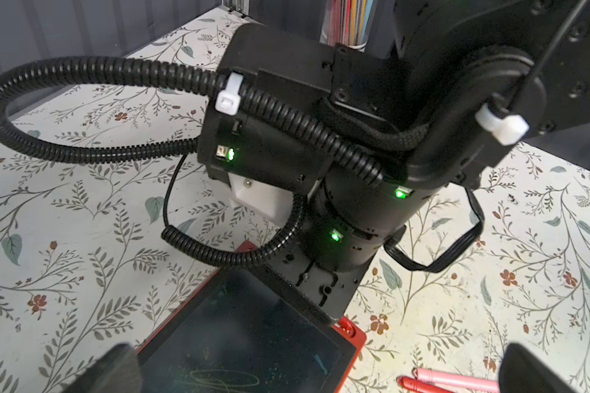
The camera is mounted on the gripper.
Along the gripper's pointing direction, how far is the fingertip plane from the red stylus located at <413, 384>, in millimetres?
131mm.
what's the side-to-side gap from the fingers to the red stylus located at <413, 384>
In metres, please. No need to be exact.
Right by 0.08m.
